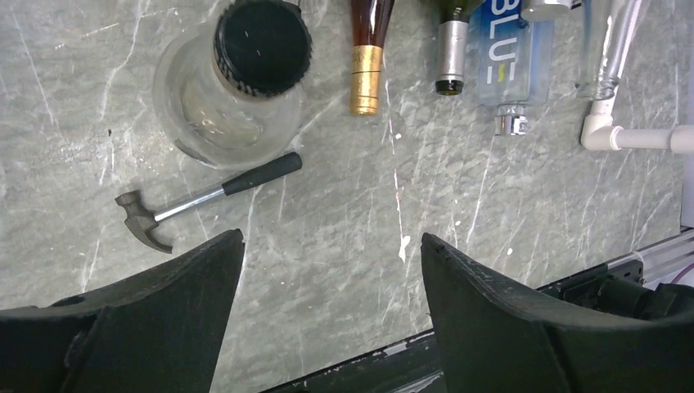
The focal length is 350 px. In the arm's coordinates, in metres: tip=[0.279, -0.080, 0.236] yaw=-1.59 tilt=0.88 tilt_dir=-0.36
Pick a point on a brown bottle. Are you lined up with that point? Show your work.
Brown bottle: pixel (369, 28)
Where the gripper would land if it went straight down: (255, 199)
Gap right in the picture ≈ 0.094 m
Gap up in the picture ≈ 0.162 m
Picture right, in the arm's axes = (cos(yaw), sin(yaw)) = (cos(-1.59), sin(-1.59)) = (-0.019, -1.000)
Picture up, in the arm's axes = (-sin(yaw), cos(yaw)) = (1.000, -0.019)
Move = gap right × picture right + gap up × picture up = 0.094 × (-0.019, -1.000) + 0.162 × (1.000, -0.019) = (0.160, -0.097) m
Goal = tip + move = (0.279, -0.080) + (0.160, -0.097) = (0.439, -0.177) m
Length of the move = √(0.160² + (-0.097)²) = 0.187 m
Lined up (within 0.02 m)? 0.187 ≥ 0.02, so no
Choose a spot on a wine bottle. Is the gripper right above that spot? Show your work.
Wine bottle: pixel (452, 22)
Where the gripper would land if it went straight down: (255, 199)
Gap right in the picture ≈ 0.182 m
Gap up in the picture ≈ 0.180 m
Picture right, in the arm's axes = (cos(yaw), sin(yaw)) = (cos(-1.59), sin(-1.59)) = (-0.019, -1.000)
Picture up, in the arm's axes = (-sin(yaw), cos(yaw)) = (1.000, -0.019)
Move = gap right × picture right + gap up × picture up = 0.182 × (-0.019, -1.000) + 0.180 × (1.000, -0.019) = (0.177, -0.185) m
Goal = tip + move = (0.279, -0.080) + (0.177, -0.185) = (0.456, -0.265) m
Length of the move = √(0.177² + (-0.185)²) = 0.256 m
Lined up (within 0.02 m)? 0.256 ≥ 0.02, so no
